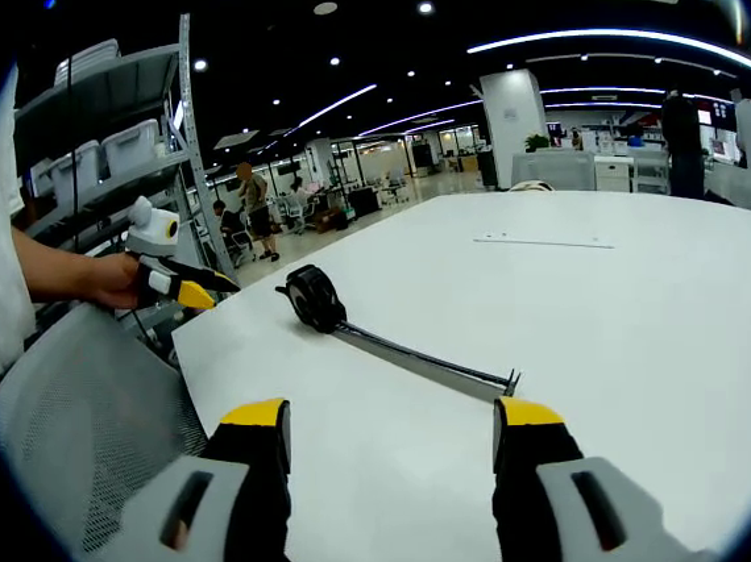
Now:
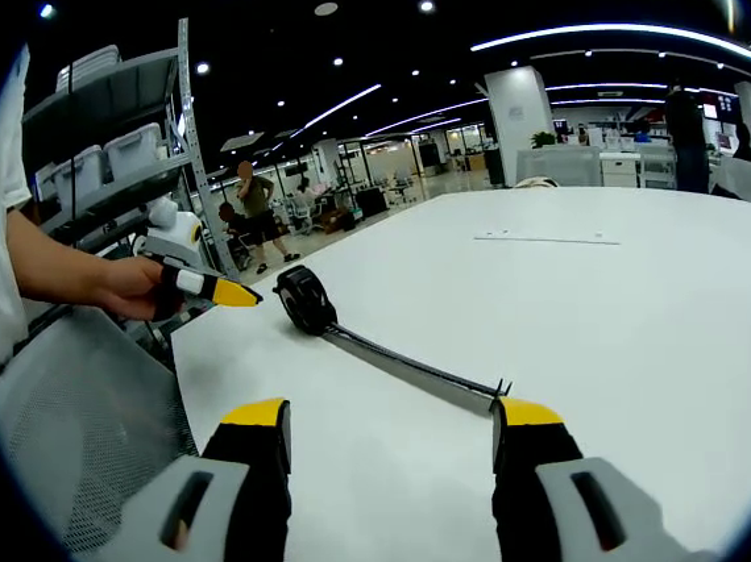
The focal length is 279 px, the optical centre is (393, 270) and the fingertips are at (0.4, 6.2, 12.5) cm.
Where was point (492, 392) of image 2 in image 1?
[505, 382]
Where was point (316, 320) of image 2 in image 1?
[326, 318]
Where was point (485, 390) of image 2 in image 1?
[498, 380]
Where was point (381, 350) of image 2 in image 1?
[394, 346]
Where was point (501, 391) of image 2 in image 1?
[511, 381]
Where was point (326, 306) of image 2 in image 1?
[336, 304]
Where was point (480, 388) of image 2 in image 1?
[493, 379]
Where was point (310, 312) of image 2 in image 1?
[320, 311]
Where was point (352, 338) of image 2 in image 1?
[363, 335]
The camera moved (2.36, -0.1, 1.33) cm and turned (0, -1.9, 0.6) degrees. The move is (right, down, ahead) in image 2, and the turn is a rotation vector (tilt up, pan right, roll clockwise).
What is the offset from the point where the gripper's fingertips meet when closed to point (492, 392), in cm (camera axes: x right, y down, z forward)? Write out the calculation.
In image 1: (505, 382)
Lens distortion: too large to triangulate
Estimated depth ≈ 18.5 cm
Right of the camera ≈ 7.4 cm
Down from the camera ≈ 9.1 cm
From the fingertips = (right, down, depth) − fingertips = (7.4, 9.1, 18.5) − (0.4, 6.2, 12.5) = (7.0, 2.9, 6.0) cm
Would closing now pinch that exact spot? no
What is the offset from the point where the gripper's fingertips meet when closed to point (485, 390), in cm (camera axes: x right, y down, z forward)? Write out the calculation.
In image 1: (498, 380)
Lens distortion: too large to triangulate
Estimated depth ≈ 18.9 cm
Right of the camera ≈ 6.9 cm
Down from the camera ≈ 9.0 cm
From the fingertips = (right, down, depth) − fingertips = (6.9, 9.0, 18.9) − (0.4, 6.2, 12.5) = (6.5, 2.8, 6.4) cm
Would closing now pinch that exact spot? no
